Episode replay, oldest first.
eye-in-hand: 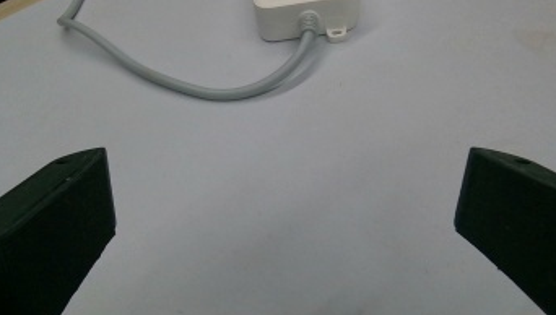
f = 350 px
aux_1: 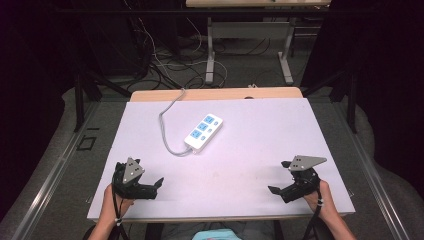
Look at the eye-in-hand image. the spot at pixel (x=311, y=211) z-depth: 17 centimeters
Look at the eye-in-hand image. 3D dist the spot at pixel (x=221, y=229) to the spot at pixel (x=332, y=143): 8 centimeters
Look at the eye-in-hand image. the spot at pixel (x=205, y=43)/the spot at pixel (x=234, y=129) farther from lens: the spot at pixel (x=205, y=43)
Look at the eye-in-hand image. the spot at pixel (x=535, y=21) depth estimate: 23 centimeters
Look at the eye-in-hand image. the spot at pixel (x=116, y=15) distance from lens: 31 centimeters
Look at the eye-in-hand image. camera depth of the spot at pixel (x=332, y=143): 20 centimeters
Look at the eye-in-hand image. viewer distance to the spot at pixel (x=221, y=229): 18 centimeters
